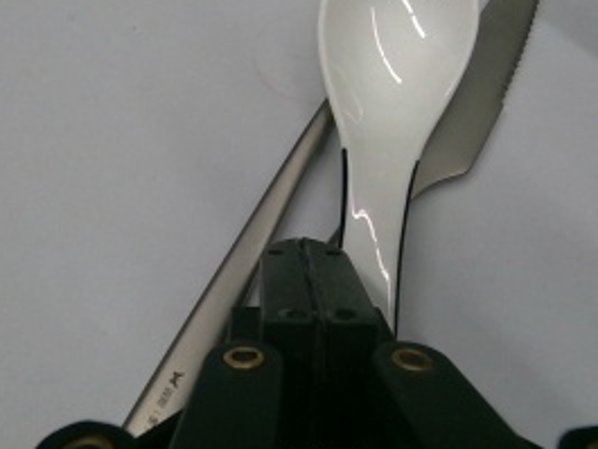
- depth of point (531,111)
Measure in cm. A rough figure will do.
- Around 15 cm.
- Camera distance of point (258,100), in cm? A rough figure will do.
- Around 14 cm.
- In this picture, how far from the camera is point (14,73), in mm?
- Around 147 mm.
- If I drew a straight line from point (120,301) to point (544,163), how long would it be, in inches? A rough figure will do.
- Around 5 in.
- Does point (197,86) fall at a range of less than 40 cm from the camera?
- Yes.
